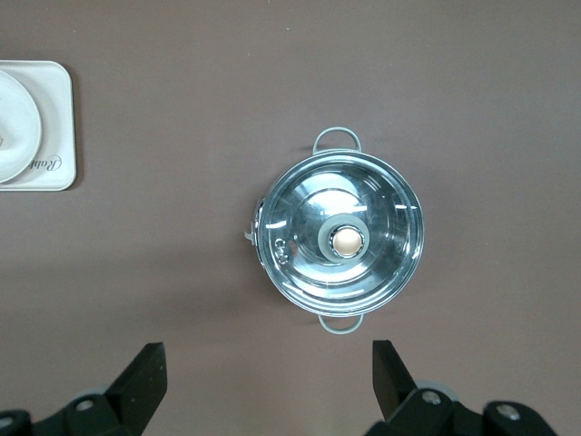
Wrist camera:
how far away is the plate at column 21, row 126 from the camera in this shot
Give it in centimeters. 60.3 centimeters
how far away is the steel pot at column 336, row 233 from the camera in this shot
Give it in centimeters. 46.1 centimeters
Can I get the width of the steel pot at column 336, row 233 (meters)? 0.245 meters
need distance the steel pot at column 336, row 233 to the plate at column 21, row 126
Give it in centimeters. 57.5 centimeters
